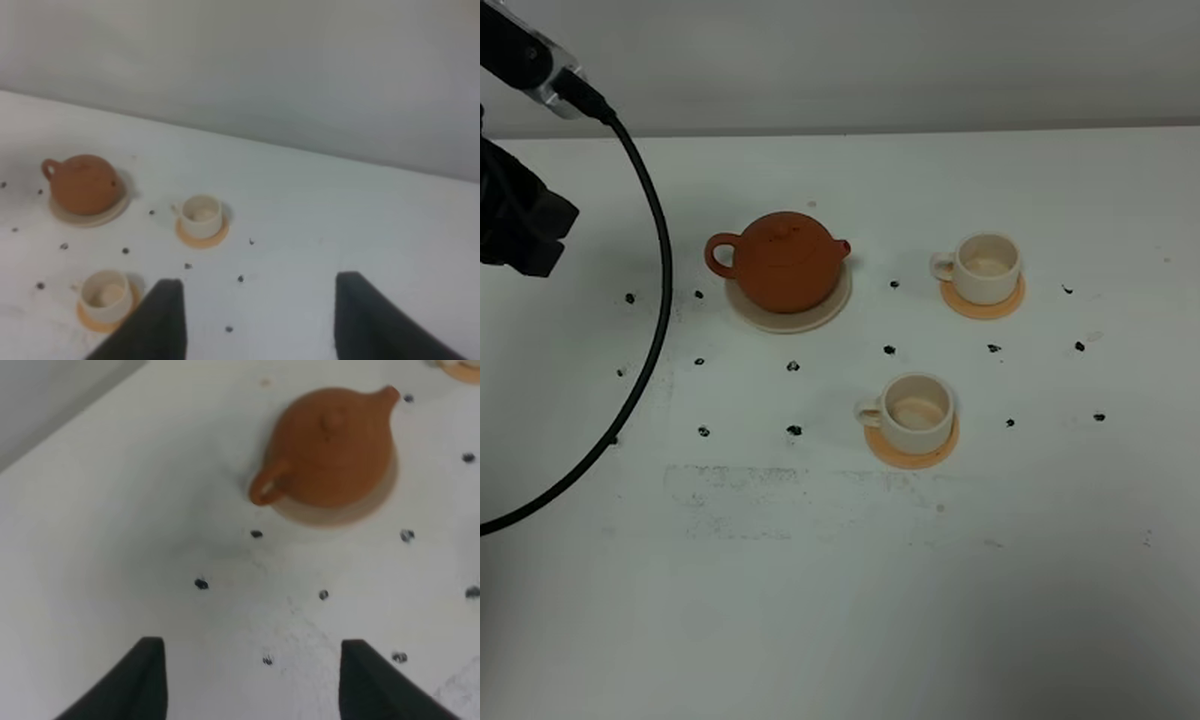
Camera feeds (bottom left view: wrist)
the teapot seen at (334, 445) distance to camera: 32 cm
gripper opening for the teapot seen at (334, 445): 9 cm
